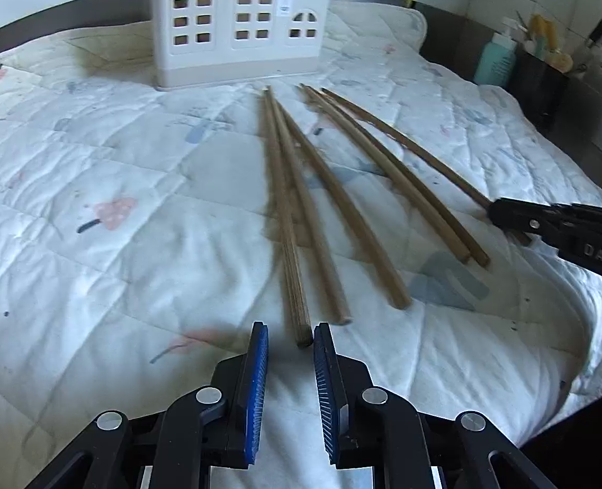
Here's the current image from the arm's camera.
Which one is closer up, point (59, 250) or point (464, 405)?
point (464, 405)

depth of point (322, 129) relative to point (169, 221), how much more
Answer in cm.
9 cm

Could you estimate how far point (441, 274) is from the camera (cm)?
16 cm

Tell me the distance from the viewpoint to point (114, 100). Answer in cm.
26 cm

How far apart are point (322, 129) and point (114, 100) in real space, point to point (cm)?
21 cm

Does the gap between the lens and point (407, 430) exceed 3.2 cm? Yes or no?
yes

